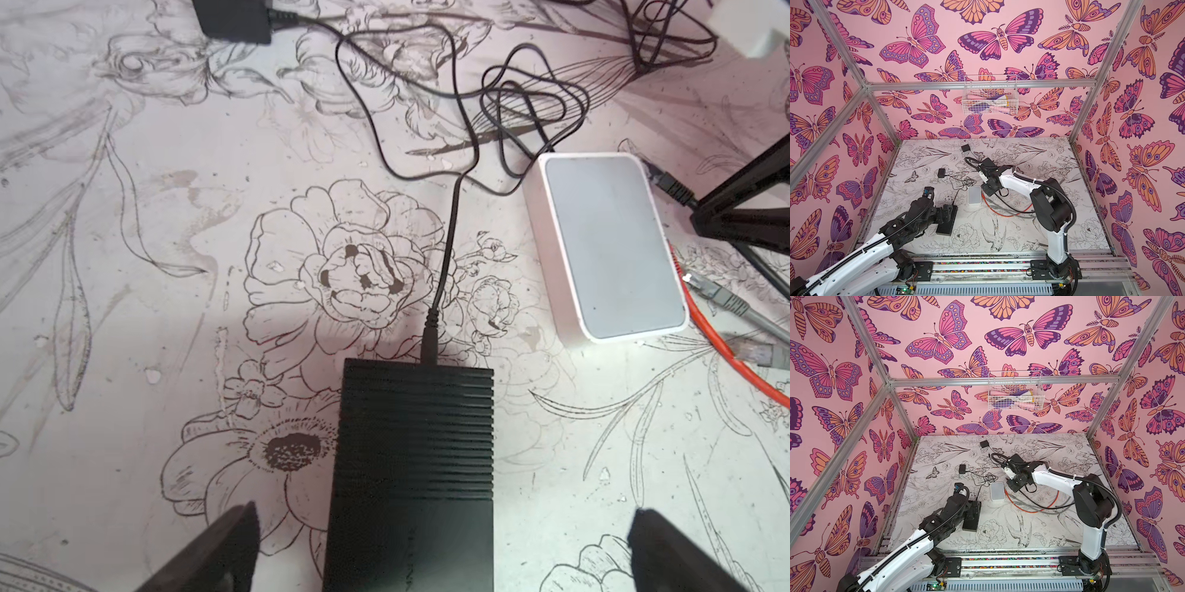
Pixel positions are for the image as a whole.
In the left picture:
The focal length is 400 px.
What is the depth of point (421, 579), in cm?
15.2
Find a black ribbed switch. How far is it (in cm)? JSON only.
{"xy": [413, 510], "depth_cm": 15.7}
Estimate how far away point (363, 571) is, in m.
0.148
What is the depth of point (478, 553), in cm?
15.8
